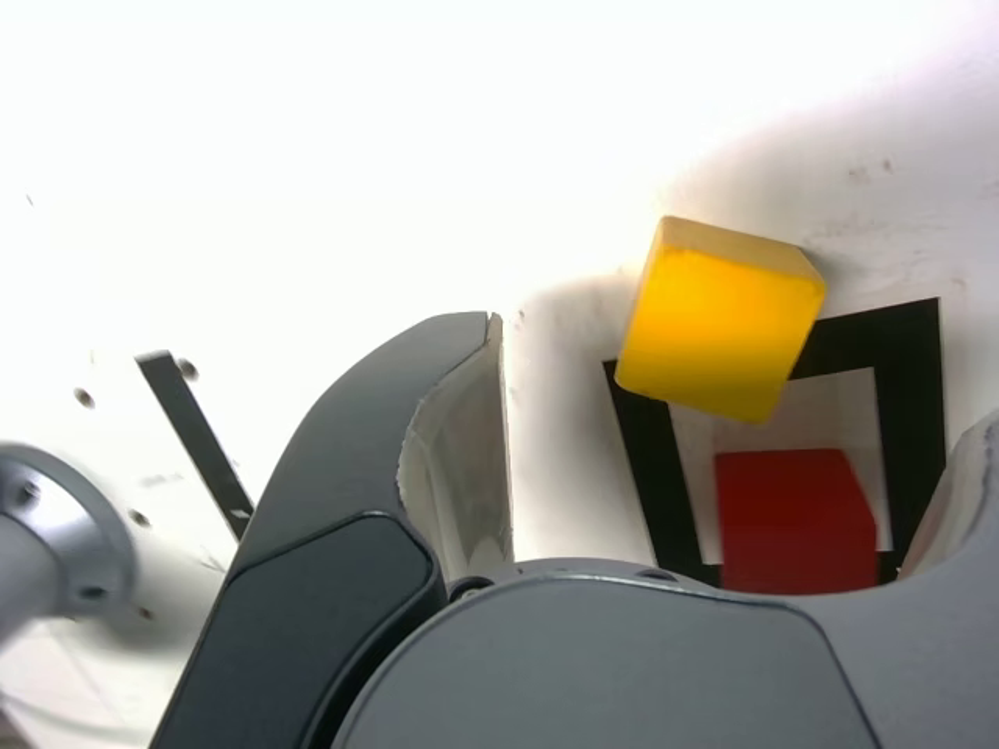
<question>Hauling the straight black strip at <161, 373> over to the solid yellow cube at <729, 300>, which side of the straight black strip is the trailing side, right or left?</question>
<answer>left</answer>
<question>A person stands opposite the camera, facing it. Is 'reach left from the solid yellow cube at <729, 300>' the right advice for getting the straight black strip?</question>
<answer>no</answer>
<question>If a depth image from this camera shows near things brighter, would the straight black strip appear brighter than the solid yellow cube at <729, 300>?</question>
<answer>no</answer>
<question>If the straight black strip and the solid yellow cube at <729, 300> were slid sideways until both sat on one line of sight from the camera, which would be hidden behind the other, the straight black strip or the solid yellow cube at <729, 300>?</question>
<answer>the straight black strip</answer>
